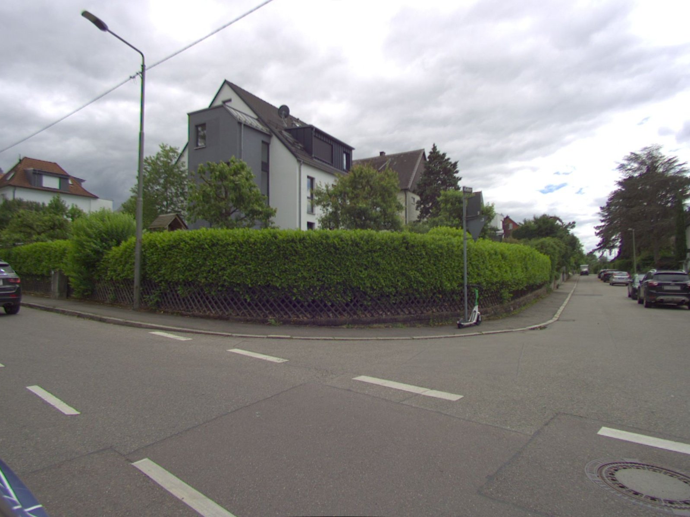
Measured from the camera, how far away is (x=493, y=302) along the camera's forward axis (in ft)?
47.5

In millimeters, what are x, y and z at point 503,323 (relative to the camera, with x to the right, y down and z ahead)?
(4974, 1995, 13612)

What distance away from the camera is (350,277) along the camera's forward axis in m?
11.3

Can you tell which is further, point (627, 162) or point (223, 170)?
point (627, 162)

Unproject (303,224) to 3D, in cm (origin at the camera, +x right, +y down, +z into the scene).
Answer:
(-257, -205, 2668)

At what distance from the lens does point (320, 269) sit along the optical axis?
11.1 meters

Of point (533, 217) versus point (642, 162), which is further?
point (533, 217)

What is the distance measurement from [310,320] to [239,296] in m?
1.95

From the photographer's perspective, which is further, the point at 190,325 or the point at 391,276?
the point at 391,276

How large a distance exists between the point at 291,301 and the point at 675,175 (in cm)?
6232

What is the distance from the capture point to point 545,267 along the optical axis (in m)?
26.4

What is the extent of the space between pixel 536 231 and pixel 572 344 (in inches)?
2236

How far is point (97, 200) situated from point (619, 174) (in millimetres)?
71390

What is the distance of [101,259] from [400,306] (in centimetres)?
1057

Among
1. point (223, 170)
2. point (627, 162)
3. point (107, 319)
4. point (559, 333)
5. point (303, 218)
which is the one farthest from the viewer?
point (627, 162)

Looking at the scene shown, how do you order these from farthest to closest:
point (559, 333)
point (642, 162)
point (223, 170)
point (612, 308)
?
point (642, 162)
point (612, 308)
point (223, 170)
point (559, 333)

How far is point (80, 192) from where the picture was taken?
2086 inches

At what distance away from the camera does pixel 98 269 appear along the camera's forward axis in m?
14.9

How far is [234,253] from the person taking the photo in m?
11.2

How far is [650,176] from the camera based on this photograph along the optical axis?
183 feet

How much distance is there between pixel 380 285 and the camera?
454 inches

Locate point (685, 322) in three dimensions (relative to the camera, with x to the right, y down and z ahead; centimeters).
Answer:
(1131, 207, 1448)

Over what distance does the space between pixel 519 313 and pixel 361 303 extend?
8.16m
